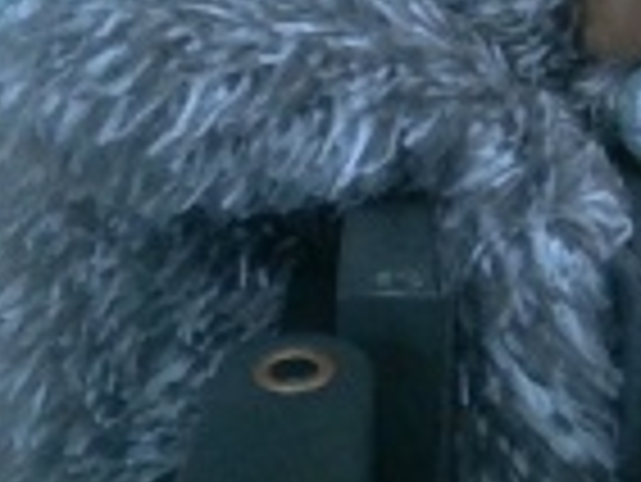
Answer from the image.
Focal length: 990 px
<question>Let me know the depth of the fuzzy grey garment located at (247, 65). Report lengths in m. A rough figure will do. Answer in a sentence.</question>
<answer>Relative to the camera, the fuzzy grey garment located at (247, 65) sits at a depth of 0.09 metres.</answer>
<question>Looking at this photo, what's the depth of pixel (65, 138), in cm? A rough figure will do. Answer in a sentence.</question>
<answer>The camera is separated from pixel (65, 138) by 9 centimetres.</answer>
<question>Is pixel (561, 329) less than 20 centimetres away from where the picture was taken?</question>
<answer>Yes</answer>
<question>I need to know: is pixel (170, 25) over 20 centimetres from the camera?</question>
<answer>No</answer>
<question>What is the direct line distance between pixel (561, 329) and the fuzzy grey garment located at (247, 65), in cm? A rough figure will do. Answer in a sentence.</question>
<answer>distance from pixel (561, 329) to the fuzzy grey garment located at (247, 65) is roughly 4 centimetres</answer>
